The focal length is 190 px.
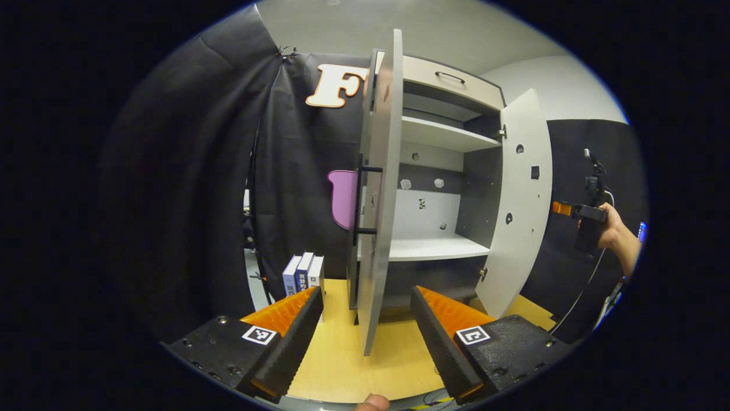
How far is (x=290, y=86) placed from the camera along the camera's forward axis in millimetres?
654

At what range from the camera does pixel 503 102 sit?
0.45m

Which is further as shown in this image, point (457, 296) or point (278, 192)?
point (278, 192)

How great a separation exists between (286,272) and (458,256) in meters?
0.55

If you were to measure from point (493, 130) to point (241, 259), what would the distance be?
1.18m

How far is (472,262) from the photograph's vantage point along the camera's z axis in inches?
24.83

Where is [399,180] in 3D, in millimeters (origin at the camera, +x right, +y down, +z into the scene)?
(140, -116, 753)

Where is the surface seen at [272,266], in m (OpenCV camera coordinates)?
(-0.436, 0.325, 0.763)

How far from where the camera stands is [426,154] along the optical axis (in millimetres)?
749

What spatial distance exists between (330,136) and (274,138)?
0.24 m

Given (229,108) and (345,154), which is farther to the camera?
(345,154)

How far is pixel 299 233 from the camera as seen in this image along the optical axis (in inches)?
31.06

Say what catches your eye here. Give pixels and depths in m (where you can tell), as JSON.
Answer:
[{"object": "grey cabinet", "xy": [438, 246], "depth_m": 0.613}, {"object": "table", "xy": [339, 363]}, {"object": "black handle", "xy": [361, 199]}]

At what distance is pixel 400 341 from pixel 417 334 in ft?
0.25

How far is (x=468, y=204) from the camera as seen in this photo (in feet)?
2.40

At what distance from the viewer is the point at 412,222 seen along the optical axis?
30.97 inches

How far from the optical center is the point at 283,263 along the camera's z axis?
31.18 inches

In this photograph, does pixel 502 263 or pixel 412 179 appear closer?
pixel 502 263
